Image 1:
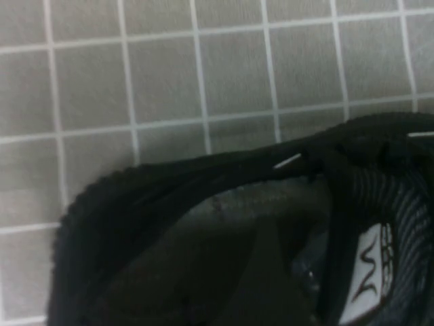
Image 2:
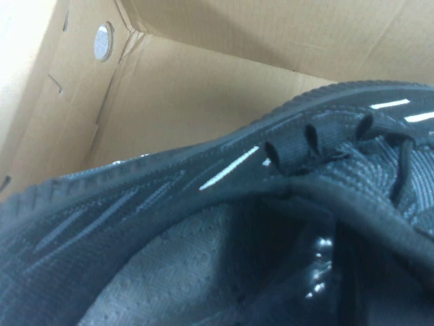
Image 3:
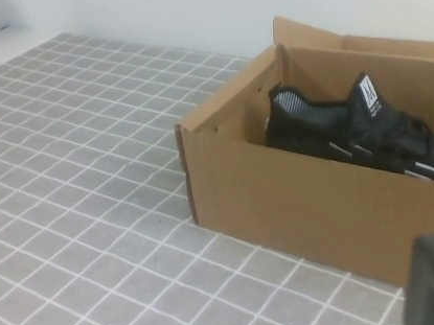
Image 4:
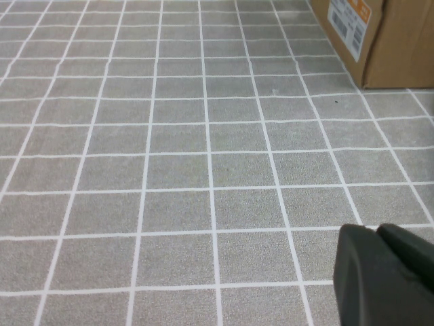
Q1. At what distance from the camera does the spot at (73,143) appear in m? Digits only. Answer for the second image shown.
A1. 0.304

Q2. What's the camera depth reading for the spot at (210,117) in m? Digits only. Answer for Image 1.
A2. 0.230

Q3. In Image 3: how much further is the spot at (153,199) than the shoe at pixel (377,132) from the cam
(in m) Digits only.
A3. 0.098

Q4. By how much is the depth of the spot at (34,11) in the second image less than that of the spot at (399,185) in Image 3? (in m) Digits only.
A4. 0.282

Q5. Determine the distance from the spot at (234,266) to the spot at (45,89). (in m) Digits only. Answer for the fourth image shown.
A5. 0.267

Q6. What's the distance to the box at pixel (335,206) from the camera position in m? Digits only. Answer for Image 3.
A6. 0.558

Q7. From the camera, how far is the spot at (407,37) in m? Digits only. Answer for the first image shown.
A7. 0.239

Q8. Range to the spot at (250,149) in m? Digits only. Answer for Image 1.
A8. 0.229

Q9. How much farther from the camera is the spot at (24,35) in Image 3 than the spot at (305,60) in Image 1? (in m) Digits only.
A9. 1.075

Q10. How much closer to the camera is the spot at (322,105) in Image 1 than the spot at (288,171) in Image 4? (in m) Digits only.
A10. 0.083

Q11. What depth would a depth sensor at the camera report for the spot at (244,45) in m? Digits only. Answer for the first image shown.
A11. 0.234

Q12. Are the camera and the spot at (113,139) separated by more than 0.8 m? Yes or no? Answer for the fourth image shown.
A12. No.

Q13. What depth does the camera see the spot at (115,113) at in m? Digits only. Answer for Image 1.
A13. 0.227

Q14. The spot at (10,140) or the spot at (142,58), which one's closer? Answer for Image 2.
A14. spot at (10,140)

